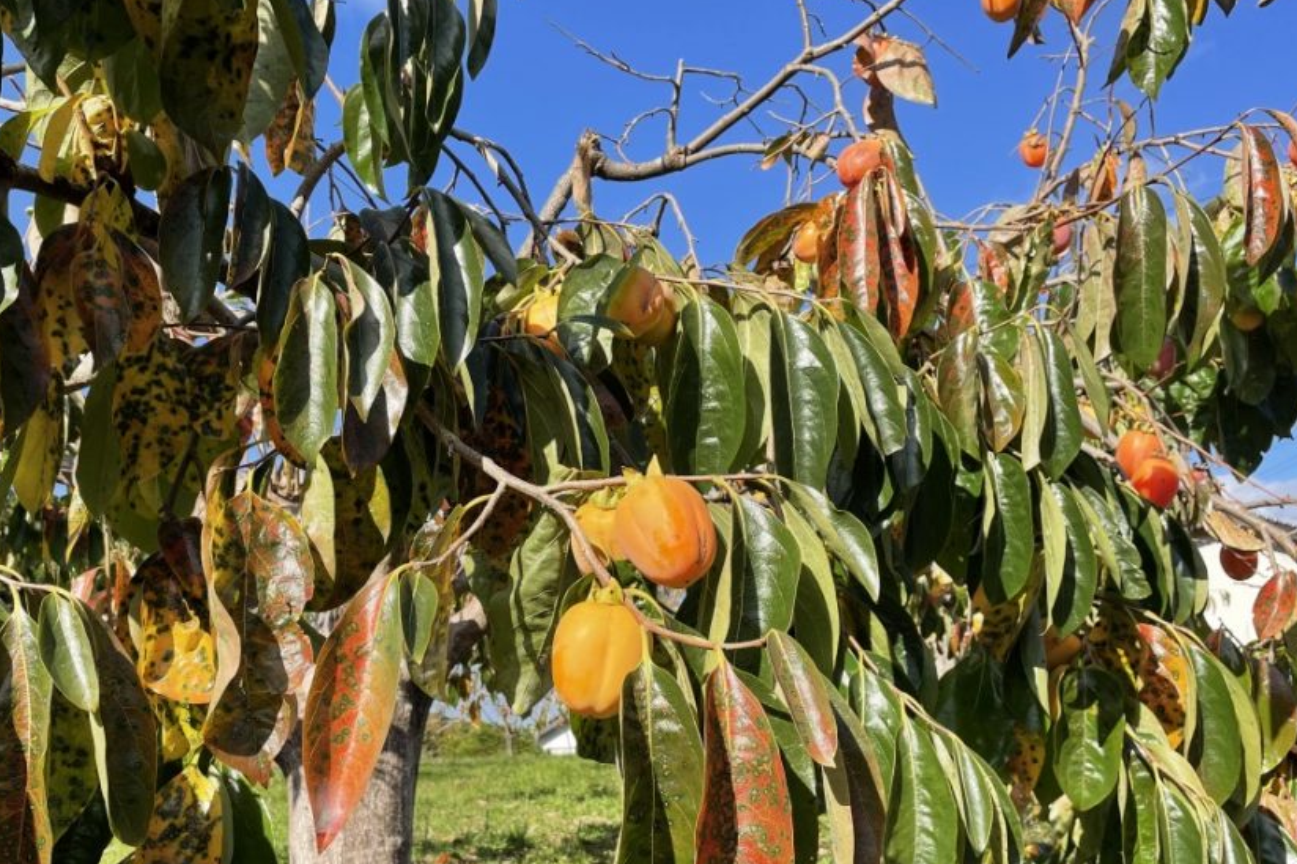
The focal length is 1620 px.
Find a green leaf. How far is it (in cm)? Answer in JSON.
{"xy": [655, 850], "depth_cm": 82.1}
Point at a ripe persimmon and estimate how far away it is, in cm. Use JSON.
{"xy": [665, 531], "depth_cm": 93.9}
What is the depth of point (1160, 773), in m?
1.432
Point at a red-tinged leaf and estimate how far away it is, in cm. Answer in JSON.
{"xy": [742, 839], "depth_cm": 79.8}
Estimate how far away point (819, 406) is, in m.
1.281
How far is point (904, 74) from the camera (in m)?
2.063
